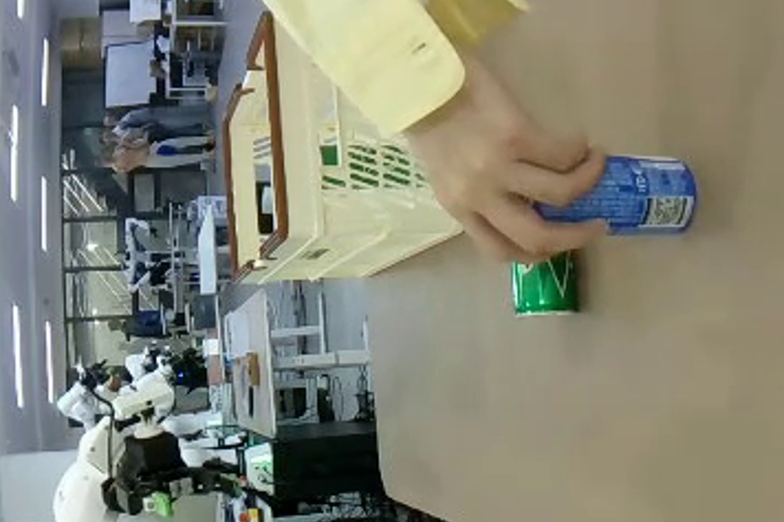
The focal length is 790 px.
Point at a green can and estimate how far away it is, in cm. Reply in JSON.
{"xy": [545, 289], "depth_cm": 62.3}
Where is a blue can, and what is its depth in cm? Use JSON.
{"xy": [646, 194], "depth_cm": 46.6}
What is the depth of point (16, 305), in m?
4.872
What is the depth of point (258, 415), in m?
3.048
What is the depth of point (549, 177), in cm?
43.1
